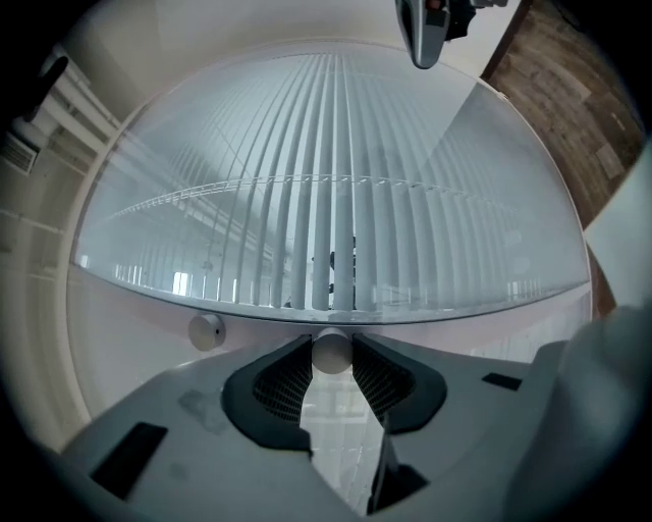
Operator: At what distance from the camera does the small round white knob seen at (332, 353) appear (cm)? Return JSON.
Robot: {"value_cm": 10.1}
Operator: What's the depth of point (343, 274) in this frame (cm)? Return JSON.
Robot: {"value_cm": 14.0}
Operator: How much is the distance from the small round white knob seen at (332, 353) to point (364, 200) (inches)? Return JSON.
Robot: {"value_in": 5.8}
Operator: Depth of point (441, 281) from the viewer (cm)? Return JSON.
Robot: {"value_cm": 13.8}
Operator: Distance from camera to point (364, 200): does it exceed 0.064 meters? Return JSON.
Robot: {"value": true}
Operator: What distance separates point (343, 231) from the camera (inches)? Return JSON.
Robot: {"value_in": 5.9}
